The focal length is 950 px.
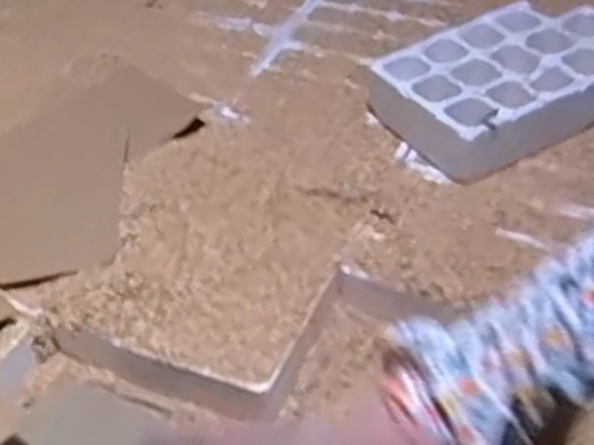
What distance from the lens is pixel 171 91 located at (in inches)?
46.56

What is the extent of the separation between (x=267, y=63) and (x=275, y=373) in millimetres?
528

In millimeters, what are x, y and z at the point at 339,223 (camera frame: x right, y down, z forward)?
(45, 1, 1006)

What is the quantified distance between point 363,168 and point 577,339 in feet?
2.054

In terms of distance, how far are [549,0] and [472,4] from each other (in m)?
0.104

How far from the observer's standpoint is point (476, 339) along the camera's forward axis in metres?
0.487

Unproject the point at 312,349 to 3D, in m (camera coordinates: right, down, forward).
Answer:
(0.015, 0.124, 0.940)

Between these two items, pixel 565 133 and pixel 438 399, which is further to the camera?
pixel 565 133

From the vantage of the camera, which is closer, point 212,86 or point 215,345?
point 215,345

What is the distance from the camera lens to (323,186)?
3.428ft

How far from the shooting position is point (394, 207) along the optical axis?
3.331 feet

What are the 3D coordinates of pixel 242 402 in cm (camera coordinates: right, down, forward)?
(-5.1, 16.9, 89.6)

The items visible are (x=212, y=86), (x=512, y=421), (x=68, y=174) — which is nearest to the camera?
(x=512, y=421)

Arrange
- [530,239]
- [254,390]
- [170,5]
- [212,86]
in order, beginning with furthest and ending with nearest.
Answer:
[170,5] → [212,86] → [530,239] → [254,390]

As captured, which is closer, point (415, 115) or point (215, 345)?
point (215, 345)

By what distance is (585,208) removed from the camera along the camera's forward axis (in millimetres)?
1022

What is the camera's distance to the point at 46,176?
109.2 cm

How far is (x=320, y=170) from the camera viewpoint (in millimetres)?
1077

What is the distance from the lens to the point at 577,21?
113.6cm

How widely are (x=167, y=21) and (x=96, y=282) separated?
55.6 cm

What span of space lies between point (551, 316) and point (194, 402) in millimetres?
502

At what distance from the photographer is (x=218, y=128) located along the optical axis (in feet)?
3.788

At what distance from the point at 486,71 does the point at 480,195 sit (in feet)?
0.511
